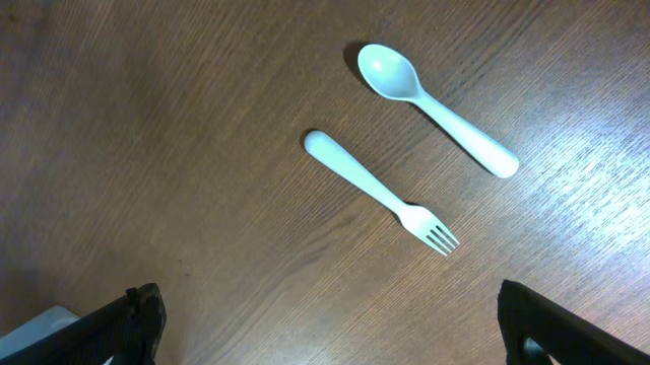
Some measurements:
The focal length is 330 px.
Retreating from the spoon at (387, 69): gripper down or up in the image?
down
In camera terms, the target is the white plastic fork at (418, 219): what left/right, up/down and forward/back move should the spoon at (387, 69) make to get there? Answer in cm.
right 3 cm, down 12 cm and forward 3 cm
